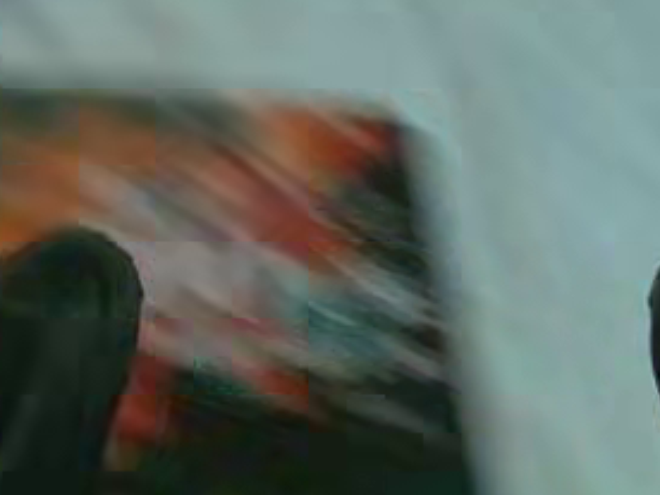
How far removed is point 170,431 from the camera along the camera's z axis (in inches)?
8.19

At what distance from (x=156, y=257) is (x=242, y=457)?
5.9cm

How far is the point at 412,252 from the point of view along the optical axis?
0.273 m

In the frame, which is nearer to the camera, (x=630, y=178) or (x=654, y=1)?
(x=630, y=178)

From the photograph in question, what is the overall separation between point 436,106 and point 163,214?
12.5 cm

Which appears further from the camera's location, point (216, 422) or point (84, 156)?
point (84, 156)

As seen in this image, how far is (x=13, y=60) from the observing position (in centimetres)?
29.0

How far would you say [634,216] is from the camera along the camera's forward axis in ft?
1.068

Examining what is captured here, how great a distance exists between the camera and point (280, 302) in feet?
0.795

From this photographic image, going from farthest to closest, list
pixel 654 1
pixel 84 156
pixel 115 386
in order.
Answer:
pixel 654 1 → pixel 84 156 → pixel 115 386

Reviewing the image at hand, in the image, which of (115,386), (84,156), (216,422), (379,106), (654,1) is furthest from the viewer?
(654,1)

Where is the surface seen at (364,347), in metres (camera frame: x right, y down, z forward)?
(0.009, 0.025, 0.241)

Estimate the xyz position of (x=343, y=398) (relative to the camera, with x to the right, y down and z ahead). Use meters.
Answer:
(0.003, 0.035, 0.227)

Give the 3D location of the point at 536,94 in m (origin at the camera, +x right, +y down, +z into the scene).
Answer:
(0.079, -0.058, 0.368)

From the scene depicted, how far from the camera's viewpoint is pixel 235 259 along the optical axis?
24.8 cm

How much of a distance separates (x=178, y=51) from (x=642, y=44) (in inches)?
8.56

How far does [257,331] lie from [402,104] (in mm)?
130

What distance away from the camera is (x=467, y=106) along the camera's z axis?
0.346 m

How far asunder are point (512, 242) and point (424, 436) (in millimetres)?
86

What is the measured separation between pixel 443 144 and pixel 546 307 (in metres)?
0.072

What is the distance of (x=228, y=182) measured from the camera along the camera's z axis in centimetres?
26.7

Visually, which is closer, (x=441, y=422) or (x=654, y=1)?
(x=441, y=422)

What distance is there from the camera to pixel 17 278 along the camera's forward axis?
8.7cm
